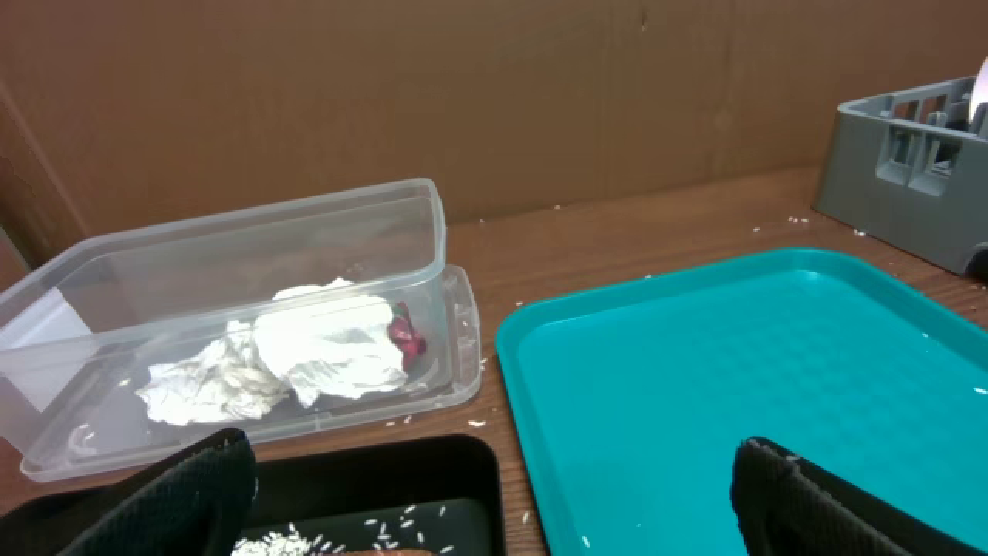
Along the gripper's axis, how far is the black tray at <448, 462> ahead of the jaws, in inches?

Approx. 5.0 inches

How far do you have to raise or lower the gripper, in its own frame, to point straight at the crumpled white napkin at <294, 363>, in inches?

Down 5.0 inches

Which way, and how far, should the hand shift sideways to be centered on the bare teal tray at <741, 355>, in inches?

Right 6.7 inches

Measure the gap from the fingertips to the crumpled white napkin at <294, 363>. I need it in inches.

Approx. 11.0 inches

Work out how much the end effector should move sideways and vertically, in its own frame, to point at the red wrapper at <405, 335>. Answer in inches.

Left 2.4 inches; down 4.3 inches

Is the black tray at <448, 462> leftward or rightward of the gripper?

Left

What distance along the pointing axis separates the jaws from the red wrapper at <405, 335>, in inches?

Approx. 8.5 inches

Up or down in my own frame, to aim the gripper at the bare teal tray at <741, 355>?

Down

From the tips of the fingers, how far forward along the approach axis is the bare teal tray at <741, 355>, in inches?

Approx. 8.6 inches

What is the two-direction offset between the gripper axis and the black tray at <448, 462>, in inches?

Left 1.0 inches; down 5.3 inches

